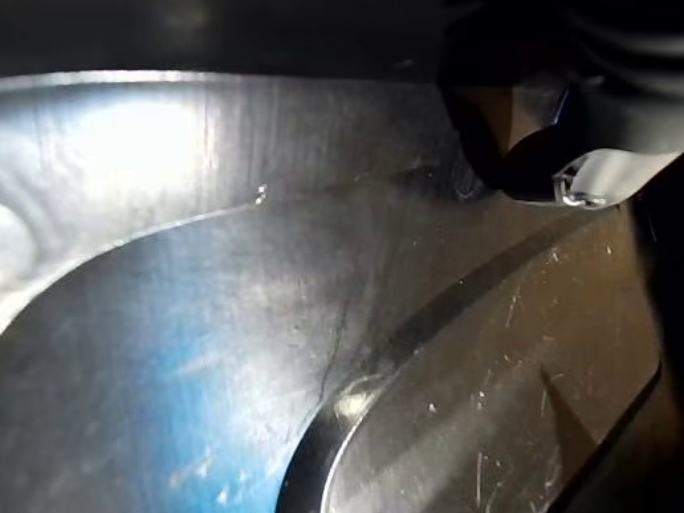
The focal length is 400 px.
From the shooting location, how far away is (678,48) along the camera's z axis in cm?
4.4

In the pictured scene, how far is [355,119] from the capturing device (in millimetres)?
65

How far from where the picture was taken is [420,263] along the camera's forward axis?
0.079 meters

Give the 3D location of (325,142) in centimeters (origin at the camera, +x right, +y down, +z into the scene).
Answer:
(-0.2, -1.8, 6.3)

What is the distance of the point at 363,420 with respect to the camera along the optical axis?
76mm

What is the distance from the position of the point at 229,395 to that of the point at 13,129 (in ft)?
0.141

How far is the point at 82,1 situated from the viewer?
0.042 m

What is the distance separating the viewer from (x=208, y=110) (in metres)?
0.055

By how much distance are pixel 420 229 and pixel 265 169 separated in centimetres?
3.3

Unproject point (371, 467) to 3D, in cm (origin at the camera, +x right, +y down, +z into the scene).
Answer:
(0.6, 4.0, 7.8)

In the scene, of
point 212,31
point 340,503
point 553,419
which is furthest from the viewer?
point 553,419

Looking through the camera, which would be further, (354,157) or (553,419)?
(553,419)

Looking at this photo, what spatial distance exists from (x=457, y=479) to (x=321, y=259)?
0.065 m

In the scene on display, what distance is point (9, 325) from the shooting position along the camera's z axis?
0.163 feet

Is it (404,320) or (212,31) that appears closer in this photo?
(212,31)

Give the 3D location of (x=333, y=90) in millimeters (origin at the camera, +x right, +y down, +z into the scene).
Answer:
(-1, -26, 62)

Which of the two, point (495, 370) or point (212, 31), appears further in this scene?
point (495, 370)

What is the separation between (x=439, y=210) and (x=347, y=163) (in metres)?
0.024

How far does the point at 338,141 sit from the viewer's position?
0.065m

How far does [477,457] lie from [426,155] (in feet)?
0.242

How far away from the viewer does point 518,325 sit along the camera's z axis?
0.098 metres

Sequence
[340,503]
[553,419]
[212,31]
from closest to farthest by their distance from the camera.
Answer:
[212,31] < [340,503] < [553,419]
